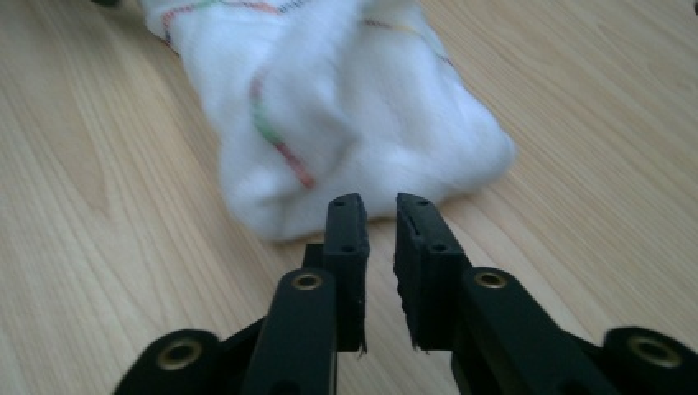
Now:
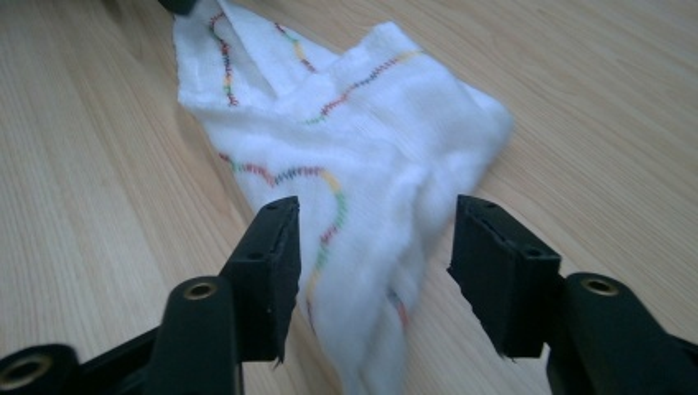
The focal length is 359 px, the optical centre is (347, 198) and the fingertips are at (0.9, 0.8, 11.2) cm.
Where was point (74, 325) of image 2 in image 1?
out of view
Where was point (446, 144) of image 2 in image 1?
[400, 133]
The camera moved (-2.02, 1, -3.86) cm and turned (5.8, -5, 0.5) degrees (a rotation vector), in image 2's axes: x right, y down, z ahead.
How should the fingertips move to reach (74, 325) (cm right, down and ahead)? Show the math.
In image 1: out of view, so can't triangulate
Depth ≈ 14.9 cm
Right of the camera ≈ -11.5 cm
Down from the camera ≈ 5.3 cm
From the fingertips = (right, down, depth) - fingertips = (-11.5, 5.3, 14.9) - (0.9, 0.8, 11.2) = (-12.4, 4.5, 3.7) cm
Is that point where the fingertips would close? no
